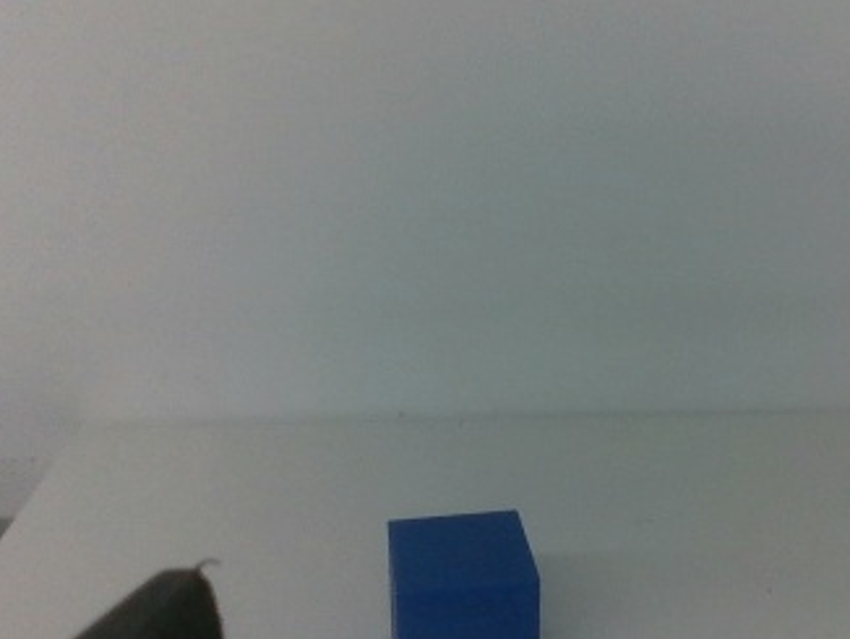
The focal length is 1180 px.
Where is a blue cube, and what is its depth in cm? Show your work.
Pixel: (460, 559)
Edges: (391, 617), (539, 606)
Span in pixels = sqrt((539 - 391)**2 + (617 - 606)**2) = 148 px
Physical span ~ 5.1 cm
Distance from the camera = focal length * physical span / span in pixels = 1180 * 5.1 / 148 = 40.7 cm
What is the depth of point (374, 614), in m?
0.482
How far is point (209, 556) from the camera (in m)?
0.520
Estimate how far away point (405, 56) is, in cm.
57.8
